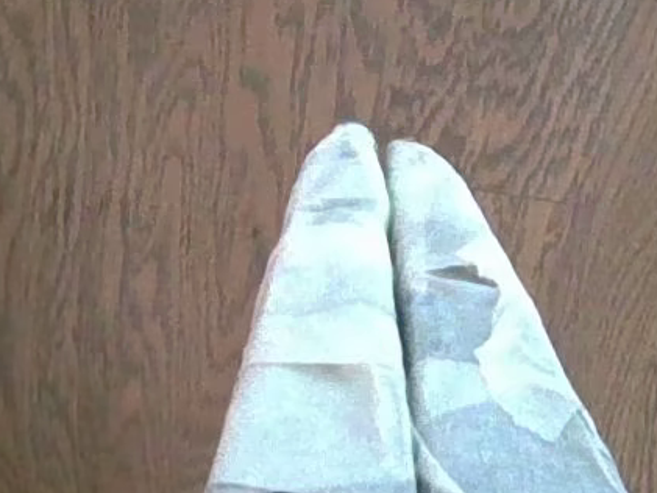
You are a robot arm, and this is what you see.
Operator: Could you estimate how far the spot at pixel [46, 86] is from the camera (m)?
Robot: 0.578 m
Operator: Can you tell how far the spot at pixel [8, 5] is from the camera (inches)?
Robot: 22.6 in
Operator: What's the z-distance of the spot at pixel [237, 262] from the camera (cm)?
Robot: 59.0 cm
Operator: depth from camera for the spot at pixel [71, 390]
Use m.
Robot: 0.585 m
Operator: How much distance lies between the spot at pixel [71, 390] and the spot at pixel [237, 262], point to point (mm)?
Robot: 123 mm
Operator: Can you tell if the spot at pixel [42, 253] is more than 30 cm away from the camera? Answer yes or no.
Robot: yes
